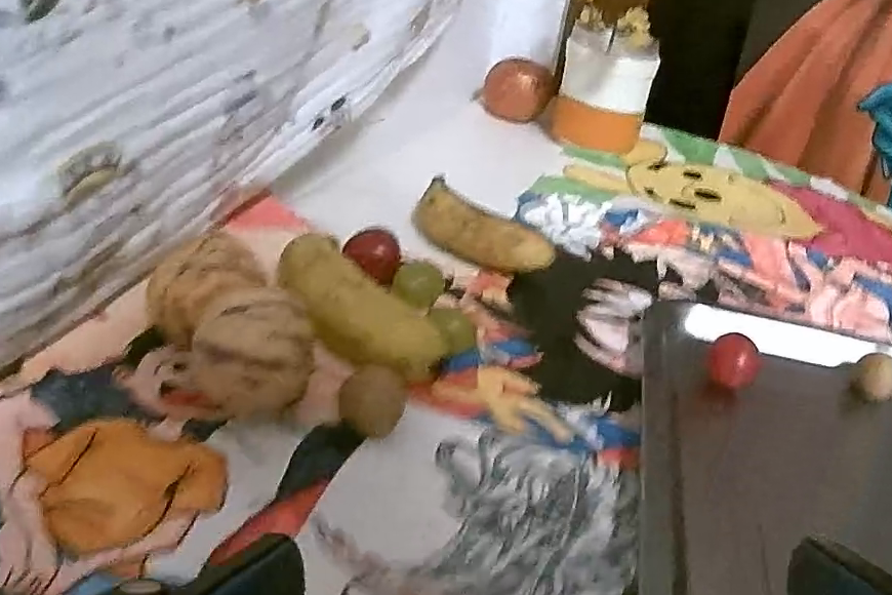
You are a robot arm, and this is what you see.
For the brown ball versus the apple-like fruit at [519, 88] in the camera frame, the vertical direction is down.
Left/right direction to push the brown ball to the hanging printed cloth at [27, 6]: left.
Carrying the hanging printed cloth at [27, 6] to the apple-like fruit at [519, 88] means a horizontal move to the right in the frame.
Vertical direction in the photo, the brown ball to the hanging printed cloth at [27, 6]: up.
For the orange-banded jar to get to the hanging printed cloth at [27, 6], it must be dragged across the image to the left.
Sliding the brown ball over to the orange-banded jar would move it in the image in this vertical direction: up.
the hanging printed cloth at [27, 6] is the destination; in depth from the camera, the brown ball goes closer
